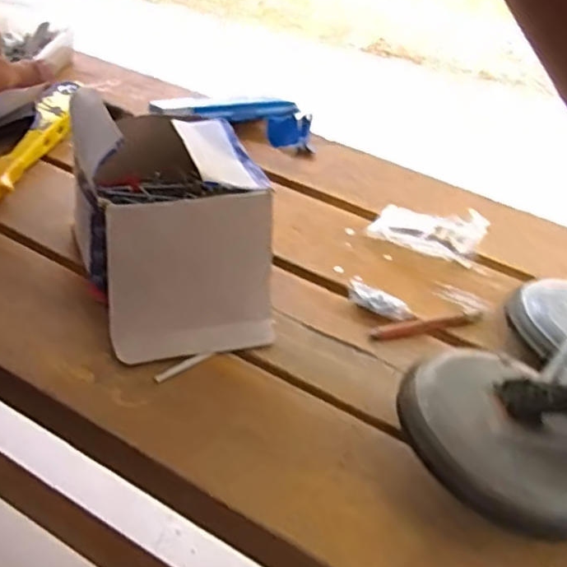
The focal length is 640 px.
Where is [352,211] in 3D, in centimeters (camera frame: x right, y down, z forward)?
(5.7, -6.6, 59.1)

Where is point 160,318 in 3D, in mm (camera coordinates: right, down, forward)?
(-84, 22, 427)

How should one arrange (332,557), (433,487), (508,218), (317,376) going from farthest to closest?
1. (508,218)
2. (317,376)
3. (433,487)
4. (332,557)

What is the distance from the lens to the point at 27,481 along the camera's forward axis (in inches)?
20.84

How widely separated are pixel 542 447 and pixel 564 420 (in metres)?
0.02

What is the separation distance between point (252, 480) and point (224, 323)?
109 millimetres

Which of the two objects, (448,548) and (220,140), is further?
(220,140)

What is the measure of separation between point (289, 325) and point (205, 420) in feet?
0.34

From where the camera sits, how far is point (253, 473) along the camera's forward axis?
1.248ft

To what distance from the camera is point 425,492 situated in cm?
40.1

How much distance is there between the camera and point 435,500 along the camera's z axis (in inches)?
15.70

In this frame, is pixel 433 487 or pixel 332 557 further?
pixel 433 487

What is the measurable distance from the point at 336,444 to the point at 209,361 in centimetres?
9.3

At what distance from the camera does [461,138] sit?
2274 mm

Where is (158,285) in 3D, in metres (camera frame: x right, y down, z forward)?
(-0.085, 0.001, 0.422)

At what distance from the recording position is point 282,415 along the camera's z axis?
0.41 m

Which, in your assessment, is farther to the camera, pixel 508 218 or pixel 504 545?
pixel 508 218

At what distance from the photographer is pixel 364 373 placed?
1.512 ft

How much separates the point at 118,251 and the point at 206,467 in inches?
5.56

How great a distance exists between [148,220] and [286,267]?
14.0cm

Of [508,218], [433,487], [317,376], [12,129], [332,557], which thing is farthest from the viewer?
[508,218]

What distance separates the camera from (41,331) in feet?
1.35

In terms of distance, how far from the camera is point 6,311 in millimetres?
417
